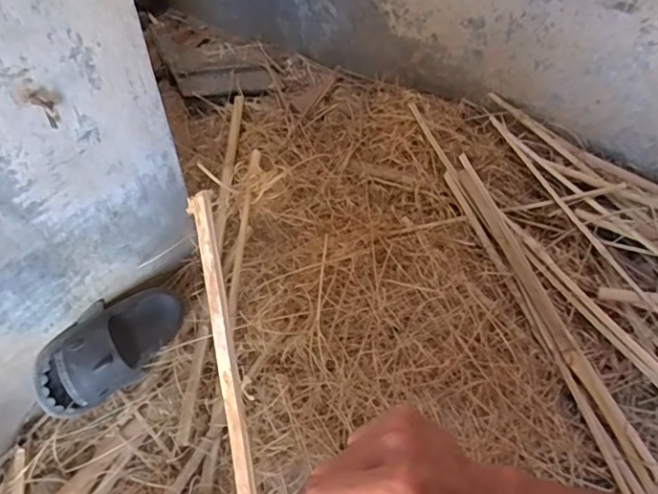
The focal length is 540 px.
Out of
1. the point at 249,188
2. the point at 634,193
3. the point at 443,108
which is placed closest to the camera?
the point at 249,188

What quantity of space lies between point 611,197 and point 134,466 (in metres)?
1.07

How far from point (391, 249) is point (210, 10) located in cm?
106.2

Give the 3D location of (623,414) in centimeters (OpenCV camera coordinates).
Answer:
(50.7, 28.9, 95.8)

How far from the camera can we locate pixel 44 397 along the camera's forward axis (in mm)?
846

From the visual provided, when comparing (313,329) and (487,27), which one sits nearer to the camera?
(313,329)

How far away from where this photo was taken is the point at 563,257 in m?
1.11

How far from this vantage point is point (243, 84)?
1481 millimetres

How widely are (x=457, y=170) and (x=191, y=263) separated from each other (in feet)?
1.95

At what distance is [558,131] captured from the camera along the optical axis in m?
1.27

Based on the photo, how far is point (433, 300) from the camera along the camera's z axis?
101.7 cm

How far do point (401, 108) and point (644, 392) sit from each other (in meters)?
0.78

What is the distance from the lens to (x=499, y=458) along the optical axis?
0.91m

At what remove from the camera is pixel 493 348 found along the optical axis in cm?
98.7

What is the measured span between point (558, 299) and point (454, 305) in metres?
0.21

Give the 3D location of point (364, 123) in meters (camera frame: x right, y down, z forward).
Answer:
(0.086, -0.300, 1.317)

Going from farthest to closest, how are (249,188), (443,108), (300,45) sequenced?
(300,45), (443,108), (249,188)

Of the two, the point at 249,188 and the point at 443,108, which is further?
the point at 443,108

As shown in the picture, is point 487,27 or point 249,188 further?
point 487,27

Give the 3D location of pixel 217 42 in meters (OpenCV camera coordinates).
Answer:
(-0.323, -0.590, 1.553)

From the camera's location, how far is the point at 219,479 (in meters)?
0.87

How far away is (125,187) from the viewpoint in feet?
2.87

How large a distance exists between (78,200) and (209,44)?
0.92 m
